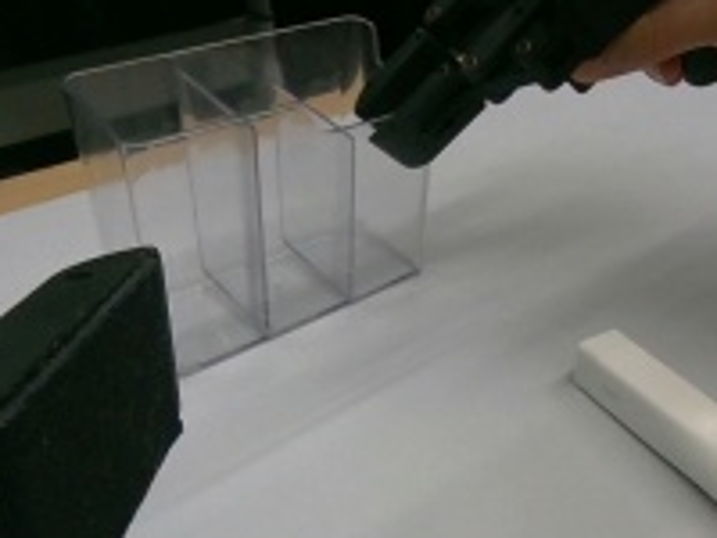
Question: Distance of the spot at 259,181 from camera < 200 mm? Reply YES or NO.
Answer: NO

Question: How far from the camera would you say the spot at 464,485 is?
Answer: 25.1 cm

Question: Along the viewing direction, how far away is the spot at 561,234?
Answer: 39.4 cm

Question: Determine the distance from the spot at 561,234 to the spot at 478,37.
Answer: 13.8 cm

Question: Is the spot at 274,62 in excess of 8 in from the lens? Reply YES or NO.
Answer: YES

